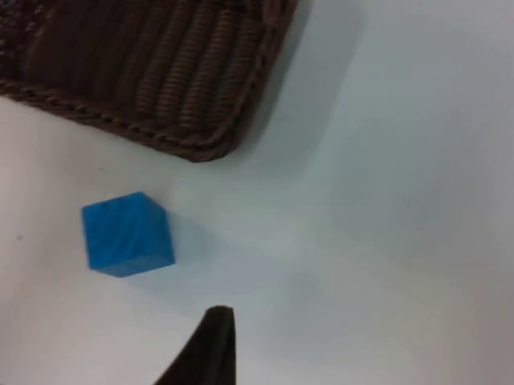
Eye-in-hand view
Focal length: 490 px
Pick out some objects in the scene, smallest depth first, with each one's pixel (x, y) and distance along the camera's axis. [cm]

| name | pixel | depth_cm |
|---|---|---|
| blue cube | [127, 235] | 35.5 |
| brown wicker basket | [185, 79] | 42.5 |

